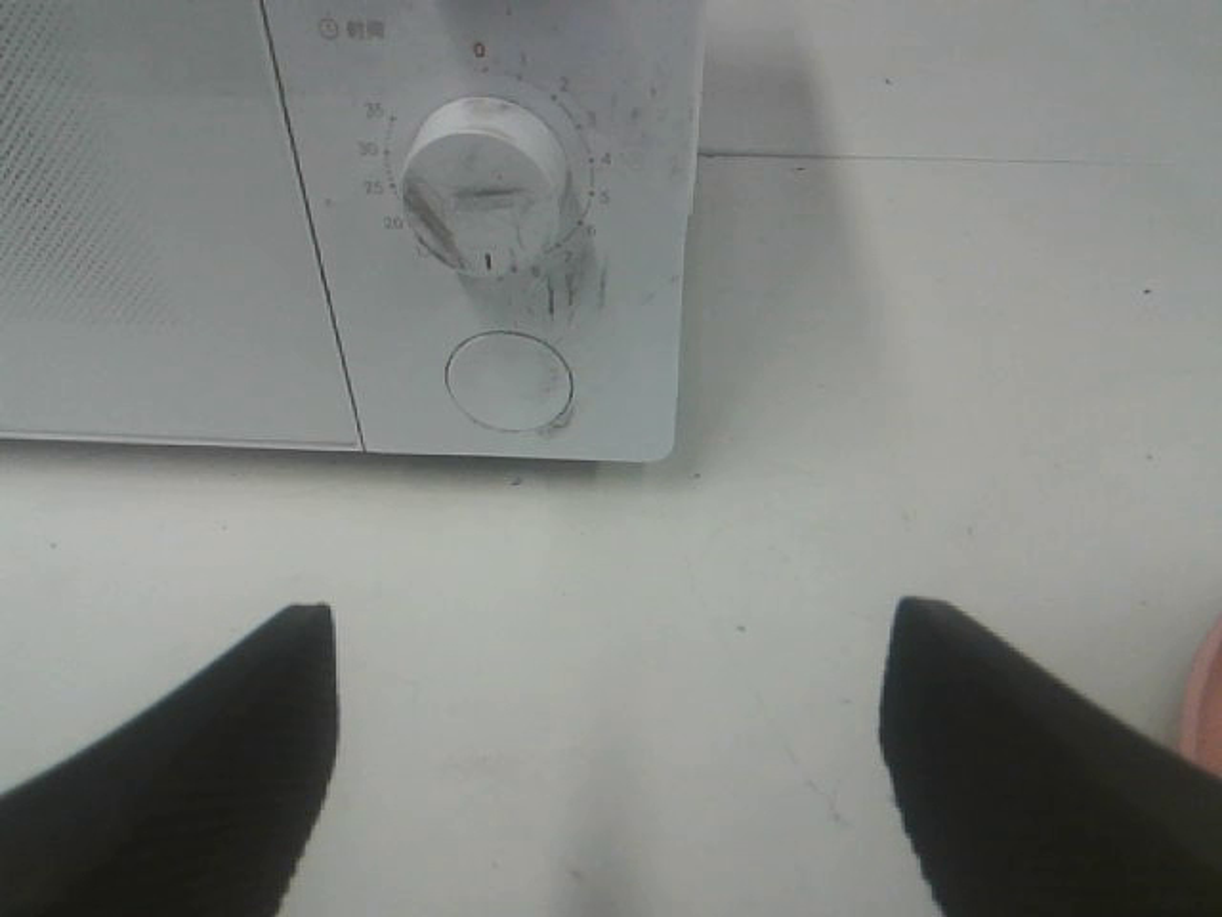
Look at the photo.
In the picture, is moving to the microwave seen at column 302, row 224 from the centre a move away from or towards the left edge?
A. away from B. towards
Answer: B
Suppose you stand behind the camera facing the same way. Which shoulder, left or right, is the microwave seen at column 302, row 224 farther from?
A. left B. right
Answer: B
